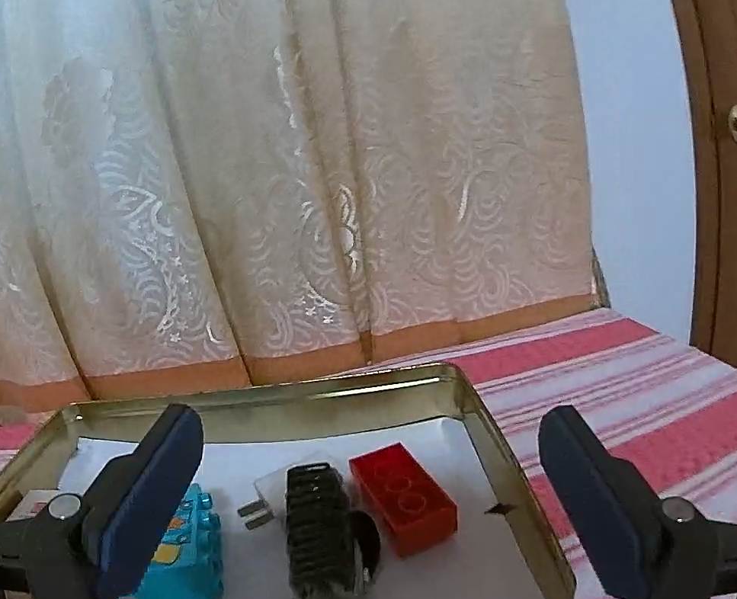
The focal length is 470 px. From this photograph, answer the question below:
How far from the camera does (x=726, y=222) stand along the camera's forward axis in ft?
1.832

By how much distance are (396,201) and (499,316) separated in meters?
0.161

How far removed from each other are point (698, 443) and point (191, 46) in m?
0.475

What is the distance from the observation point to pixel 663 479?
0.217m

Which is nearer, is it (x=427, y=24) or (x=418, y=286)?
(x=427, y=24)

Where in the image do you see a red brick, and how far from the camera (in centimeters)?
(402, 499), 21.0 centimeters

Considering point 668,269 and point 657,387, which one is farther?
point 668,269

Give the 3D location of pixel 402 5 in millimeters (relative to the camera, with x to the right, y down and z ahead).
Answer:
(26, -229, 314)

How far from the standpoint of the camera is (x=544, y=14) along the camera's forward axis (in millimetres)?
335

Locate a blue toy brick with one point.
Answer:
(181,564)

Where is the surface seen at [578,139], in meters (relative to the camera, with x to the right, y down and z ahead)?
(0.195, -0.147, 0.386)

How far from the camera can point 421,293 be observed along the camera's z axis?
1.347 feet

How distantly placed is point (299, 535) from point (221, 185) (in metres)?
0.280

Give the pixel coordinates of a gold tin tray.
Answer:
(547, 594)

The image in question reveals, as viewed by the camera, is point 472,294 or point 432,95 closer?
point 432,95

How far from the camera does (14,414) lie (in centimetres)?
37.2

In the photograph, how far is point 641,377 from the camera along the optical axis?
0.325 meters

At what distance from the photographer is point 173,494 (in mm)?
89

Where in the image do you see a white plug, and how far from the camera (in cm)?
(265, 499), 22.7 cm

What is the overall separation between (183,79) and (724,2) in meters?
0.786

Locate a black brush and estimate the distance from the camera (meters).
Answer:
(322,526), 0.177 meters

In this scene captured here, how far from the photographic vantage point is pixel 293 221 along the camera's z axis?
36.7 centimetres
